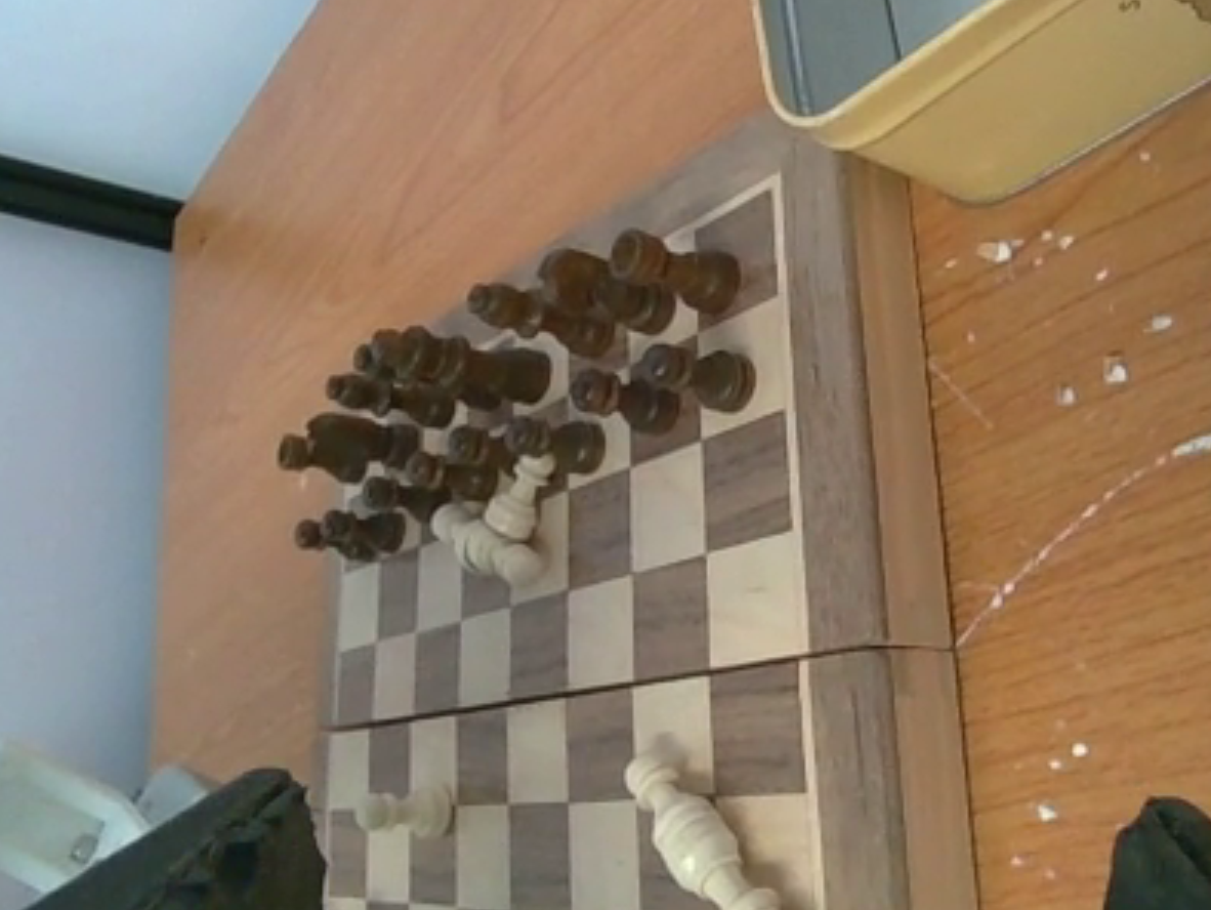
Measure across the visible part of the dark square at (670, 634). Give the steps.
True size ≈ 2.7 cm
Endpoints: (668, 568), (672, 675)
Size in pixels = sqrt((672 - 668)^2 + (675 - 568)^2) = 107 px
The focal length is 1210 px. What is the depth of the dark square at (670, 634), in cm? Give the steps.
Depth = focal length * true size / size in pixels = 1210 * 2.7 / 107 = 30.5 cm
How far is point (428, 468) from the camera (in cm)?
37.4
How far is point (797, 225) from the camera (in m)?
0.296
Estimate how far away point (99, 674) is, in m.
0.743
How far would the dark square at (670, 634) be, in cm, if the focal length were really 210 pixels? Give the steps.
Depth = focal length * true size / size in pixels = 210 * 2.7 / 107 = 5.3 cm
